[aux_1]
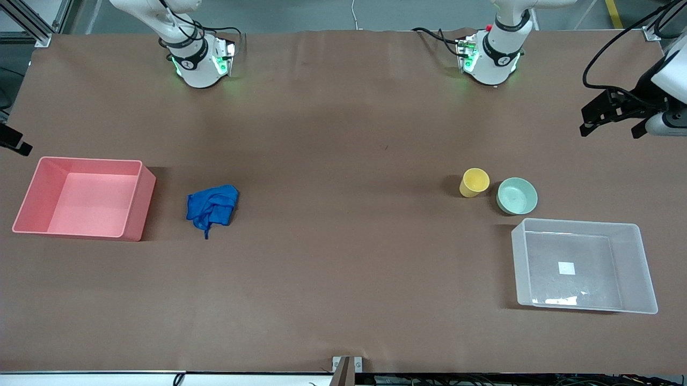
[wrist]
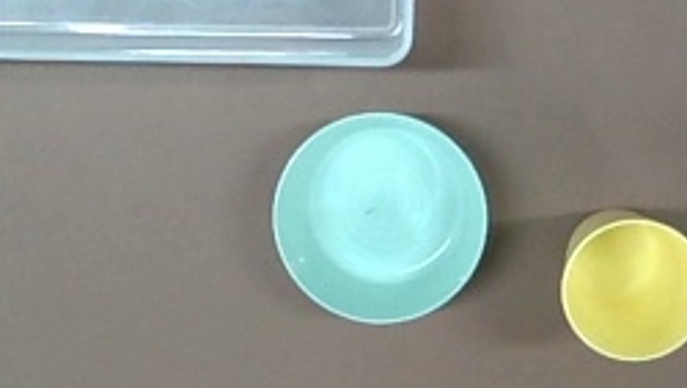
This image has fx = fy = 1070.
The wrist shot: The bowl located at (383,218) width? About 124 millimetres
